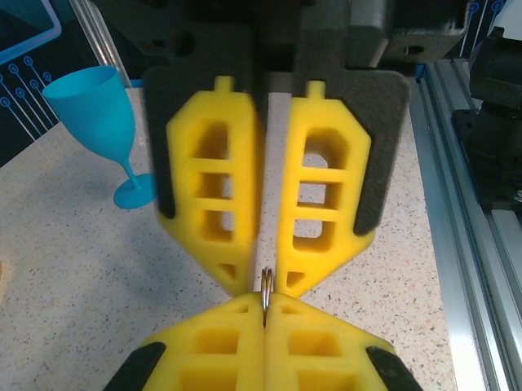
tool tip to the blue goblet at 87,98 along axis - 26 centimeters
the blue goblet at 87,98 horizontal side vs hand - left
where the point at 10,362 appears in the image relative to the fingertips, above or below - below
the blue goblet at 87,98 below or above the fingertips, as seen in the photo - above
